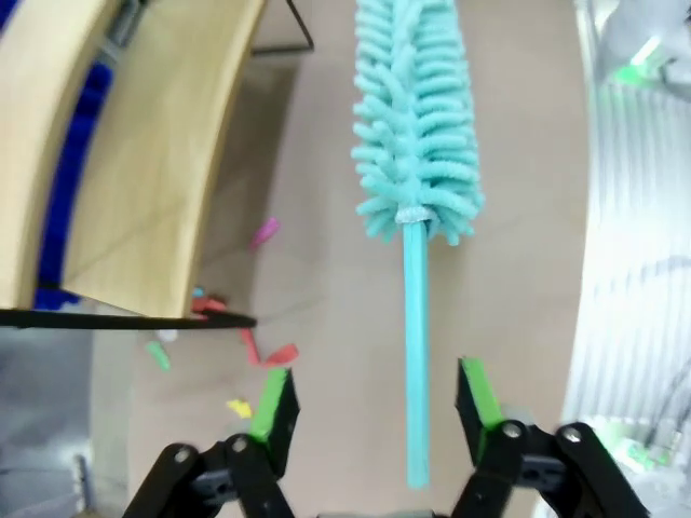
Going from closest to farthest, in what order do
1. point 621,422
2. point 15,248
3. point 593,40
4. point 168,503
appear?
point 168,503 < point 15,248 < point 621,422 < point 593,40

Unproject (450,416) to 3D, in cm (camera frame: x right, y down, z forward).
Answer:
(11.8, 17.5, 42.5)

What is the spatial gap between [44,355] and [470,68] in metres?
2.468

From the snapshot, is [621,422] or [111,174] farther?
[621,422]

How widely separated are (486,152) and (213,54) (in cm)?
34.1

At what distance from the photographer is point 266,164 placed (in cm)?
51.7

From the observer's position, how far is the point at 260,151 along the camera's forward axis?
0.521m

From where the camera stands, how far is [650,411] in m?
0.474

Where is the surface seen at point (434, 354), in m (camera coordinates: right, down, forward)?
(0.099, 0.102, 0.439)

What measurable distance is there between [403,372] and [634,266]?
424mm

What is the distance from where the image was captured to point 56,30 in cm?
18.5

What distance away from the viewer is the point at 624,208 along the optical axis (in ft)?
1.745

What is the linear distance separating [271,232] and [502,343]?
1.043 ft

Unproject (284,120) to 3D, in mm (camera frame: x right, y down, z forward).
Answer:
(-90, -204, 518)

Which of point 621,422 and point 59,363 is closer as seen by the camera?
point 621,422

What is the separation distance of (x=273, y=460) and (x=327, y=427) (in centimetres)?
37.2

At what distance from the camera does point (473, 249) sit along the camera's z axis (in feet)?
1.455

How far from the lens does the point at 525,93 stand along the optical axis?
44.9 cm

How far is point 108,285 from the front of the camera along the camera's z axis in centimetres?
36.1

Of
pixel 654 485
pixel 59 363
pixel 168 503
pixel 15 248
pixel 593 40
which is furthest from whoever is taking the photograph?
pixel 59 363

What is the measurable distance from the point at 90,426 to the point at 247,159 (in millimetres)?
1914

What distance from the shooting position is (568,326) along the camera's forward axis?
40.7 centimetres

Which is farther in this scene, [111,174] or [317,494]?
[317,494]
